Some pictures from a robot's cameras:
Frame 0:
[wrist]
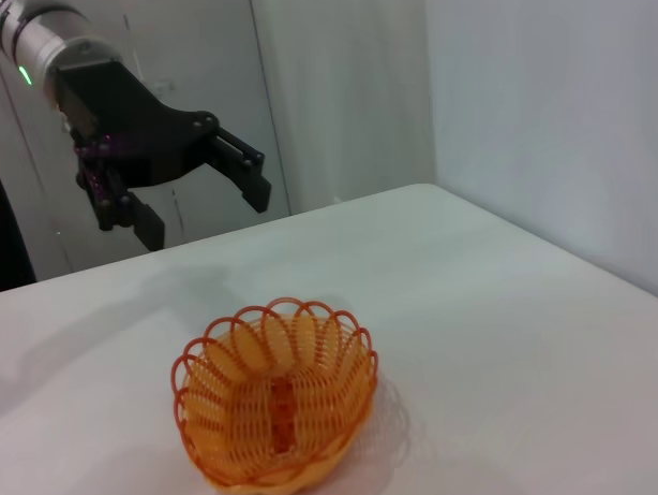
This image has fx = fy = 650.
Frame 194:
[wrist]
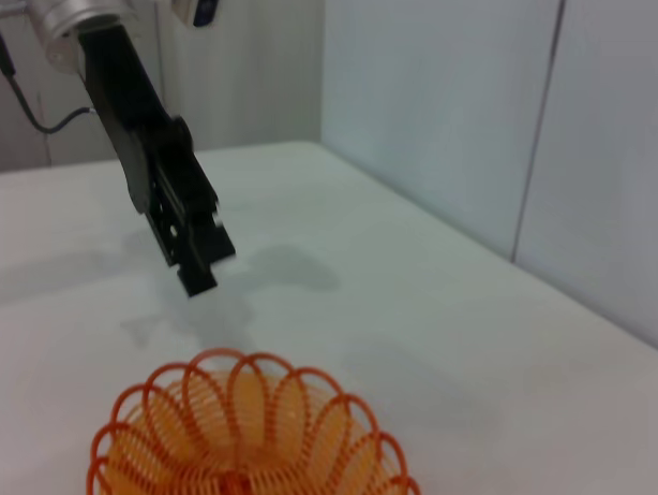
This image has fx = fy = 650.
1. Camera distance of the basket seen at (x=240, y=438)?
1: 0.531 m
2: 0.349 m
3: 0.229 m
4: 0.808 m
2
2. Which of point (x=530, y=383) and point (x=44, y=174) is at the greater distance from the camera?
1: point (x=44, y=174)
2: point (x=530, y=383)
1
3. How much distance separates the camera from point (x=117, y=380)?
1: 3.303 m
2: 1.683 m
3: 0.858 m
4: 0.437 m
4
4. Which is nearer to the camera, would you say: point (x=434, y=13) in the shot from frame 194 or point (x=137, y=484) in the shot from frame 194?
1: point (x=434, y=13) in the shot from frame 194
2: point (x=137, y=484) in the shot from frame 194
2
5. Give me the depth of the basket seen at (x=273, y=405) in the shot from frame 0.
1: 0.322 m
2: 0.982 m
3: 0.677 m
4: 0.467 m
4
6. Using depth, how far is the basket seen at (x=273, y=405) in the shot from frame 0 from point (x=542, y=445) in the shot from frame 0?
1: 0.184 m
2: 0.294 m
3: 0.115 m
1
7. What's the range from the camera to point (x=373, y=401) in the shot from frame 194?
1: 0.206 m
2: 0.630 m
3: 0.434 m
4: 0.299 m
3
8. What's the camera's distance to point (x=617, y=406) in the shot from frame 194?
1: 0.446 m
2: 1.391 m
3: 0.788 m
1
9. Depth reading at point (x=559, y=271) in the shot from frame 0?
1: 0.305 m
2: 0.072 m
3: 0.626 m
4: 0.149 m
3
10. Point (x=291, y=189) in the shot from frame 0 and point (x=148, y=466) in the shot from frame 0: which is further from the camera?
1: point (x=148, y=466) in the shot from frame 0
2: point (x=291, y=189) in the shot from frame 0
2
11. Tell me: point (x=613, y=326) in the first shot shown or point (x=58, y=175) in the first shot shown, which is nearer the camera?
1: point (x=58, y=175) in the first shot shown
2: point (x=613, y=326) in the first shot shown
2
